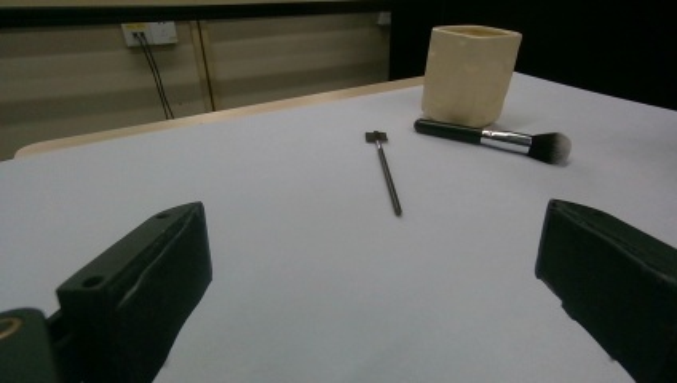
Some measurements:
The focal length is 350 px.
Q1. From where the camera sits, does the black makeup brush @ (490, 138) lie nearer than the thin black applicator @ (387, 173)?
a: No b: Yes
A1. a

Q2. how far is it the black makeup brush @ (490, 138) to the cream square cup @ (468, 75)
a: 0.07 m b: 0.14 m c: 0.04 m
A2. a

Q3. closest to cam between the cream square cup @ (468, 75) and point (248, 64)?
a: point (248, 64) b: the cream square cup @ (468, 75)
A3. b

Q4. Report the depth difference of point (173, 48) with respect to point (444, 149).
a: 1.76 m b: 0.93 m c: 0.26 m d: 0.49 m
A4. b

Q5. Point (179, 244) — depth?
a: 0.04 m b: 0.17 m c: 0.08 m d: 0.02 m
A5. c

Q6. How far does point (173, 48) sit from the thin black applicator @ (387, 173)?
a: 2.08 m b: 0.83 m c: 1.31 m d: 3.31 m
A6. c

